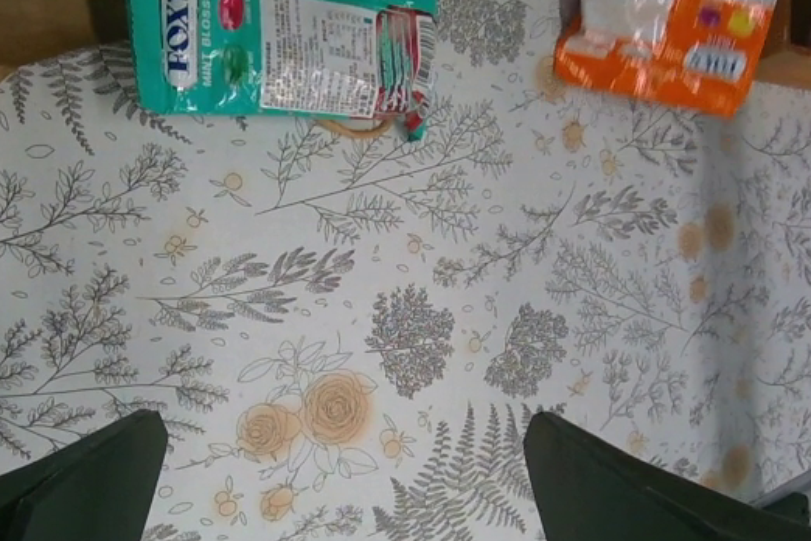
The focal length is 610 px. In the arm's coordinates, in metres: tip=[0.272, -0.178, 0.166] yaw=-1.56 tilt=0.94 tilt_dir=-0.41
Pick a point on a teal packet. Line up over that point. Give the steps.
Teal packet: pixel (246, 38)
Spot straight below the gripper: (185, 370)
Offset right in the image ≈ 0.018 m
Offset up in the image ≈ 0.144 m
Image right, in the arm's axes = (cos(yaw), sin(yaw)) = (cos(-1.56), sin(-1.56)) = (0.011, -1.000)
Image up, in the arm's axes = (-sin(yaw), cos(yaw)) = (1.000, 0.011)
Move = offset right × image right + offset up × image up = 0.018 × (0.011, -1.000) + 0.144 × (1.000, 0.011) = (0.144, -0.016) m
New position = tip + move = (0.272, -0.178) + (0.144, -0.016) = (0.416, -0.194) m
Distance to move = √(0.144² + (-0.016)²) = 0.145 m
Lined up before the move (within 0.02 m)? 0.145 ≥ 0.02, so no
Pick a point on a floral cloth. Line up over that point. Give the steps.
Floral cloth: pixel (345, 317)
Spot straight below the gripper: (185, 370)
Offset right in the image ≈ 0.085 m
Offset up in the image ≈ 0.025 m
Image right, in the arm's axes = (cos(yaw), sin(yaw)) = (cos(-1.56), sin(-1.56)) = (0.011, -1.000)
Image up, in the arm's axes = (-sin(yaw), cos(yaw)) = (1.000, 0.011)
Move = offset right × image right + offset up × image up = 0.085 × (0.011, -1.000) + 0.025 × (1.000, 0.011) = (0.026, -0.085) m
New position = tip + move = (0.272, -0.178) + (0.026, -0.085) = (0.298, -0.263) m
Distance to move = √(0.026² + (-0.085)²) = 0.089 m
Lined up before the move (within 0.02 m)? 0.089 ≥ 0.02, so no
